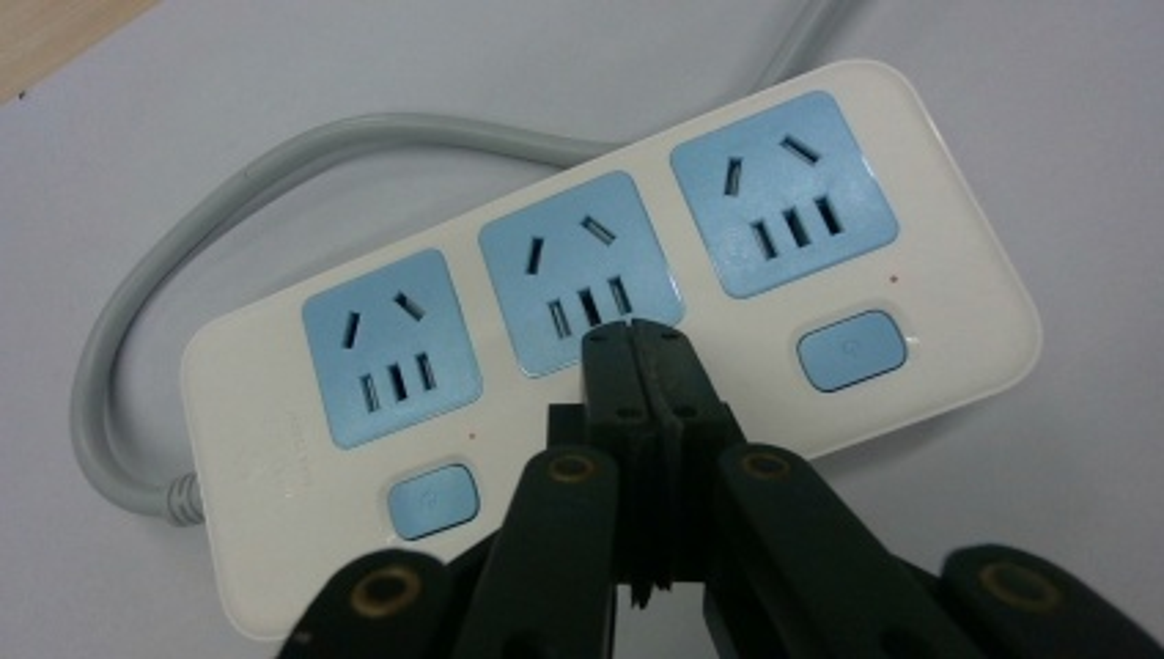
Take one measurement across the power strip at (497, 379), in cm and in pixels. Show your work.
True span ≈ 16.6 cm
Edge pixels: (202, 486), (977, 206)
Span in the image = √((977 - 202)² + (486 - 206)²) = 824 px
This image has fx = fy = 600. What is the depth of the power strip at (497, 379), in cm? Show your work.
Distance from the camera = focal length × true span / span in the image = 600 × 16.6 / 824 = 12.1 cm
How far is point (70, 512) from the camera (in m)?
0.163
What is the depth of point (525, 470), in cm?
7.0
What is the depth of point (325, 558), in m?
0.119
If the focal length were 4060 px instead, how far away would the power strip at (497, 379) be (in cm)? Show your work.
Distance from the camera = focal length × true span / span in the image = 4060 × 16.6 / 824 = 81.8 cm
